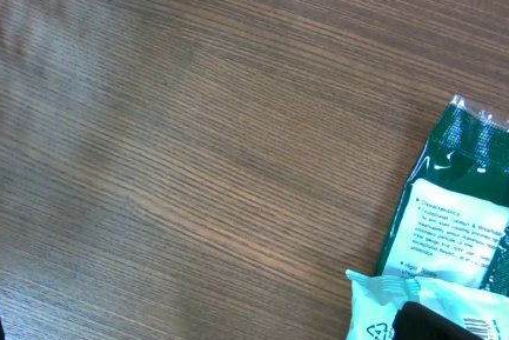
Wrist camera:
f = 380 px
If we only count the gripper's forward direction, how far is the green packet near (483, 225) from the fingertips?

~10.1 centimetres.

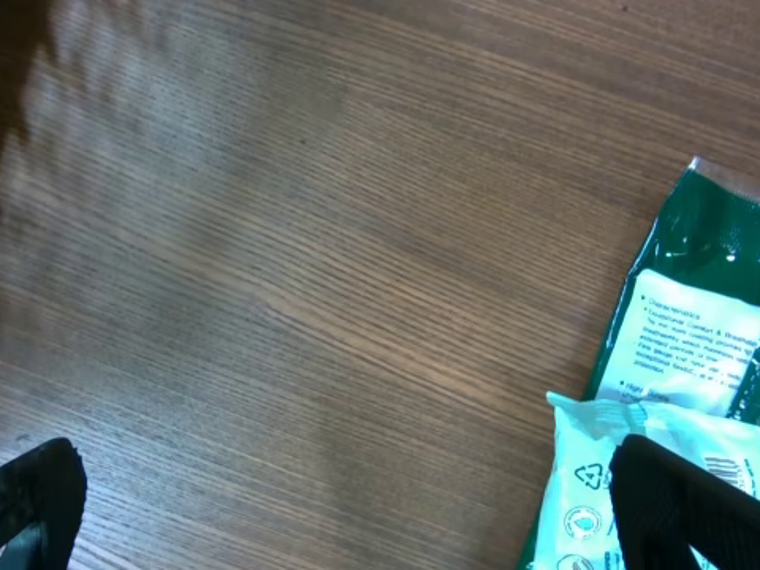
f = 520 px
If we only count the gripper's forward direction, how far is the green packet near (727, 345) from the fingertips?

~9.8 centimetres.

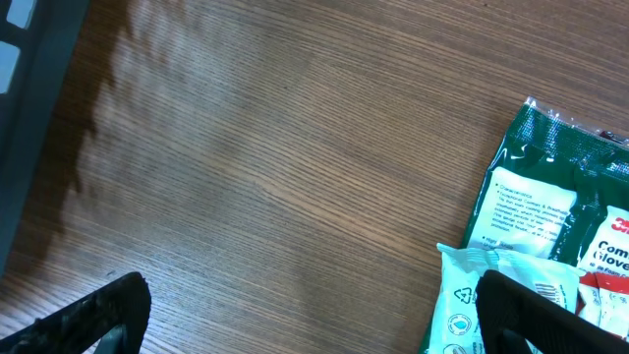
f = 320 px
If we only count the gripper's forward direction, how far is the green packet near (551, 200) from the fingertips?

~10.3 centimetres.

